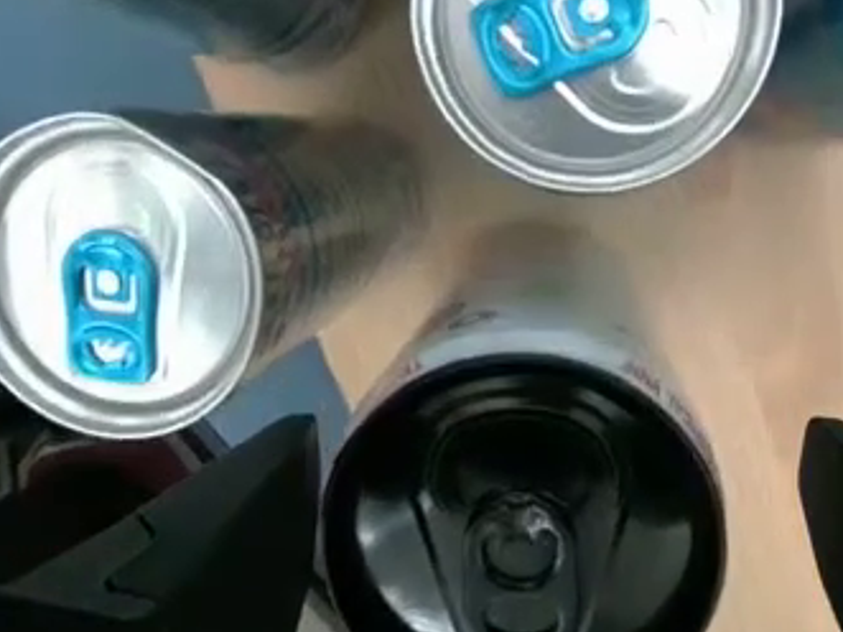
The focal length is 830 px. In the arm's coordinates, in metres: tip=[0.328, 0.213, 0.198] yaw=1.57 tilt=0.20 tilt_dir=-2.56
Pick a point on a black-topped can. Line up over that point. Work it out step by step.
Black-topped can: pixel (525, 526)
Where the gripper would land: (579, 415)
Offset right in the image ~ -0.007 m
Offset up in the image ~ -0.015 m
Image right, in the arm's axes = (cos(yaw), sin(yaw)) = (cos(1.57), sin(1.57)) = (0.001, 1.000)
Image up, in the arm's axes = (-sin(yaw), cos(yaw)) = (-1.000, 0.001)
Move = offset right * image right + offset up * image up = -0.007 * (0.001, 1.000) + (-0.015) * (-1.000, 0.001) = (0.015, -0.007) m
New position = tip + move = (0.328, 0.213) + (0.015, -0.007) = (0.343, 0.206) m
Distance to move = sqrt(0.015**2 + (-0.007)**2) = 0.017 m
Lined up before moving (within 0.02 m)? 0.017 < 0.02, so yes
